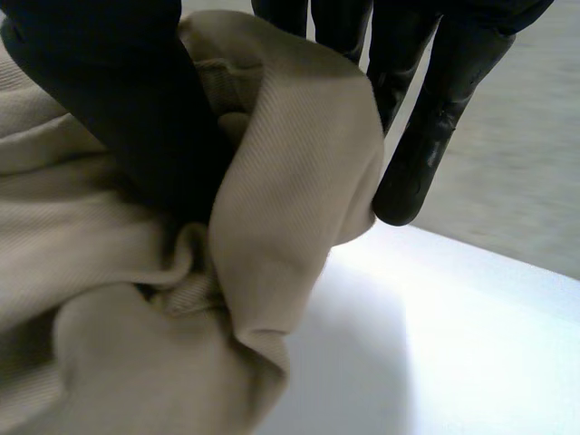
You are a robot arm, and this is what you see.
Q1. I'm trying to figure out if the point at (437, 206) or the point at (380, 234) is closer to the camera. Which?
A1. the point at (380, 234)

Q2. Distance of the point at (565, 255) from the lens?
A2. 45.8 centimetres

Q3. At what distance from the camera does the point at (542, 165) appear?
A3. 43.9 centimetres

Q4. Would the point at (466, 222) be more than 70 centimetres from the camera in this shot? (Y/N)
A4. N

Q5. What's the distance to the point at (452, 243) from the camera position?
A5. 44.9 centimetres

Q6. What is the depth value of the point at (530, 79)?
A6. 42.1 centimetres

